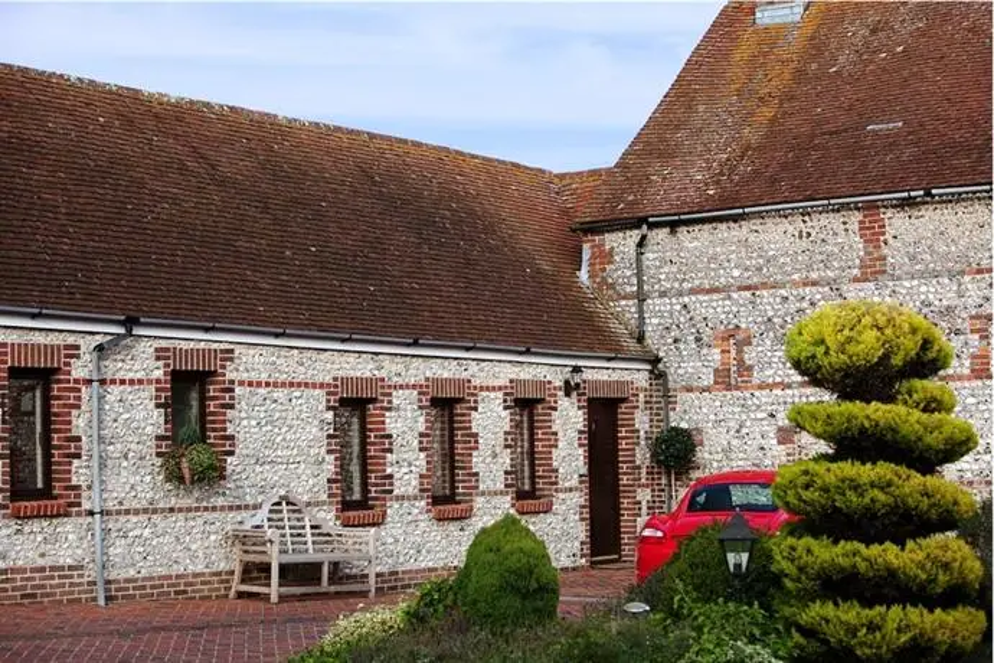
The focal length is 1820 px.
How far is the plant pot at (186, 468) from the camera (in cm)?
2123.4
